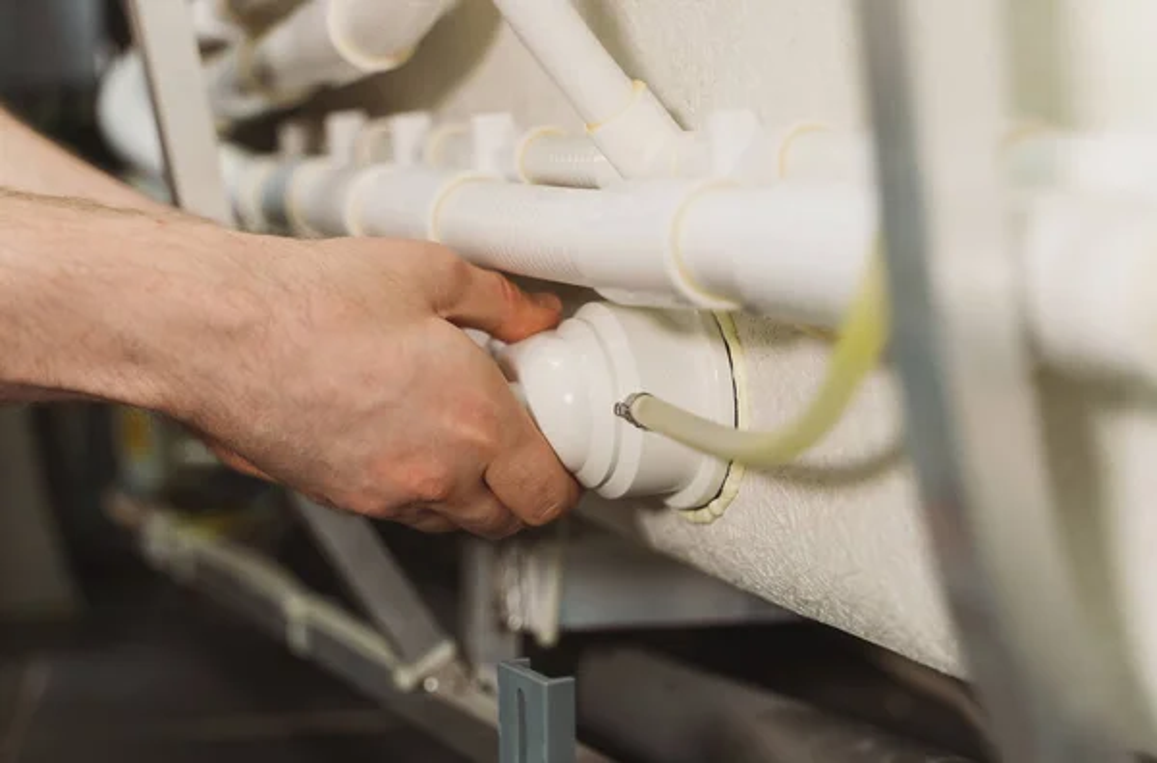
The yellow flexible hose at (818, 411) from the pipe joint at (639, 137), distance, in metres? Roughly is fine.
Answer:
0.3 m.
What's the camera's distance to point (870, 299), in metres? Roughly is fine.
Answer:
1.0 m.
From the viewpoint of this shot, is the white pvc pipe at (781, 247) under 0.4 m away? Write 1 for yes and 0 for no.
Answer:
0
So how far away from us is the pipe joint at (639, 137) in this picture, in metres? Roughly is fine.
Answer:
1.3 m.
